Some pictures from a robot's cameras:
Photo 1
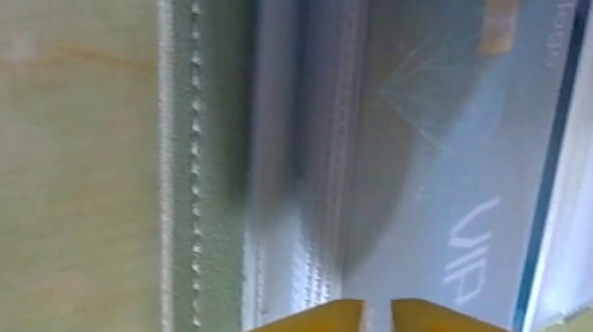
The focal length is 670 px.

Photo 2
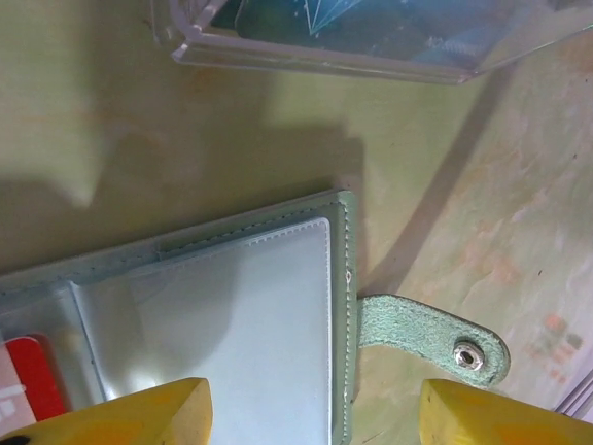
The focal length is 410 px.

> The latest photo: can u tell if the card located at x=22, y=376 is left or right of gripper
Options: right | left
left
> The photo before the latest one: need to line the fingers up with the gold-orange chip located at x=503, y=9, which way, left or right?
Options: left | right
right
